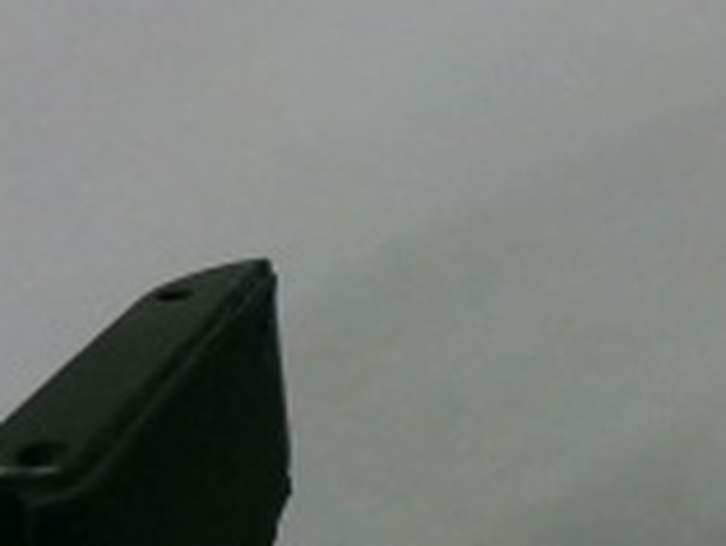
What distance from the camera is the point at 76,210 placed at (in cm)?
18.8

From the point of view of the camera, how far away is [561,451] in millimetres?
139

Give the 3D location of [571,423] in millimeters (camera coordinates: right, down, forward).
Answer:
(30, 21, 141)

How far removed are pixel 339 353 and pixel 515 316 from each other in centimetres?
2.7

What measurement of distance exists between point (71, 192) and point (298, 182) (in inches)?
1.62

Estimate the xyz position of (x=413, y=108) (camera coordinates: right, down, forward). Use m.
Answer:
(0.010, -0.029, 0.180)

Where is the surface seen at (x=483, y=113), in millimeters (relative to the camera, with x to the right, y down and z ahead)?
(21, -28, 175)

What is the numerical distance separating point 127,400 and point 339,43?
12.6cm

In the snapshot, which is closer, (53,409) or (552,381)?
(53,409)

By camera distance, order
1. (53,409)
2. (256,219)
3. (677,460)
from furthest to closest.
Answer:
(256,219)
(677,460)
(53,409)

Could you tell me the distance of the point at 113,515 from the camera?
0.240 feet

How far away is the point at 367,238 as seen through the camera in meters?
0.17

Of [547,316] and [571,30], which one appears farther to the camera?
[571,30]

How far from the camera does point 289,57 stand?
7.63 inches

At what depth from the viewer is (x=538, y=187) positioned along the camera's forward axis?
6.43 inches

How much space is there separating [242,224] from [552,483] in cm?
7.0

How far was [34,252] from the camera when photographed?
7.29 inches

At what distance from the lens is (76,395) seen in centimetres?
8.0

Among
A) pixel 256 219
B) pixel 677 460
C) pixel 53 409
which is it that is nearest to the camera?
pixel 53 409

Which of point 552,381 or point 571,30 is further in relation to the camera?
point 571,30

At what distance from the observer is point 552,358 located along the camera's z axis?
0.483 ft

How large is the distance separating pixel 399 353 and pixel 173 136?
6.5 cm
